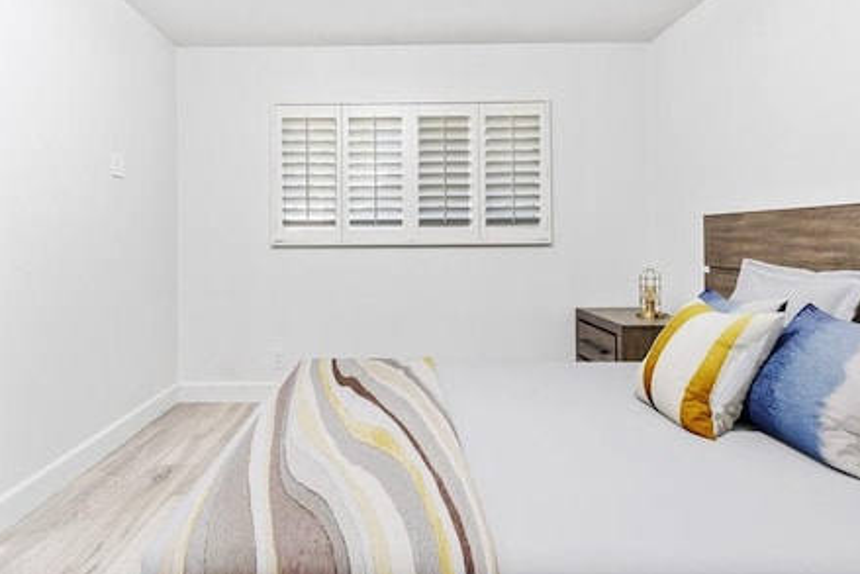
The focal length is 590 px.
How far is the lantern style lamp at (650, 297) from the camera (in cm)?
371.5
